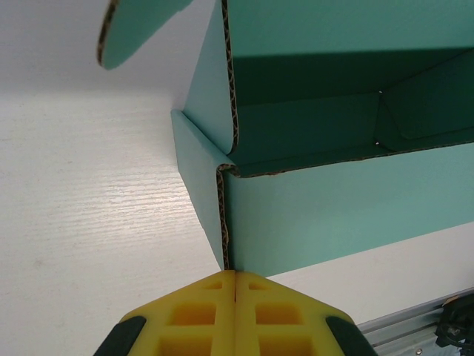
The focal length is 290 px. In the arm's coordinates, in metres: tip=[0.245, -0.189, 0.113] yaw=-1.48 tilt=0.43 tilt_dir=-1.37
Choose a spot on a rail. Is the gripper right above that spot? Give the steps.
Rail: at (415, 320)
Going straight down, the gripper lands at: (172, 175)
Error right in the image ≈ 0.273 m
Error up in the image ≈ -0.237 m
Image right, in the arm's axes = (cos(yaw), sin(yaw)) = (cos(-1.48), sin(-1.48)) = (0.091, -0.996)
Image up, in the arm's axes = (-sin(yaw), cos(yaw)) = (0.996, 0.091)
Move = error right · image right + error up · image up = 0.273 · (0.091, -0.996) + (-0.237) · (0.996, 0.091) = (-0.211, -0.293) m
Target = tip + move = (0.245, -0.189) + (-0.211, -0.293) = (0.034, -0.482) m
Distance to move = √((-0.211)² + (-0.293)²) = 0.361 m
Lined up (within 0.02 m)? 0.361 ≥ 0.02, so no
